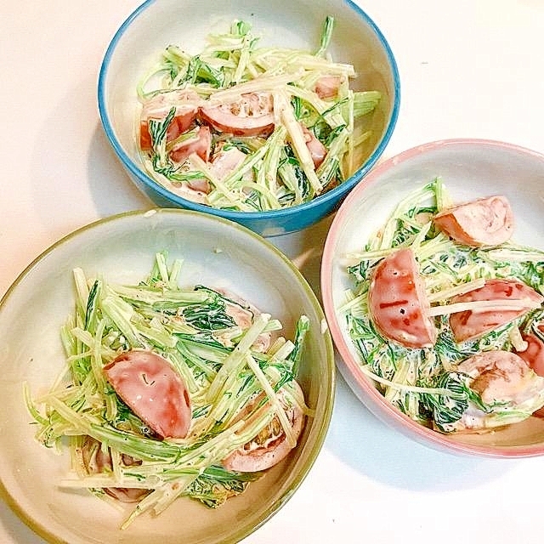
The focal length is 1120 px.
depth of the red tomato piece at pixel [401, 301]:
45.7 cm
lens-to-point at [229, 141] distance:
50.9 cm
sensor-to-point at [306, 216] distance:
47.4 cm
range to the point at [528, 300]:
47.0 cm
estimated depth of the point at [289, 136]:
50.3 cm
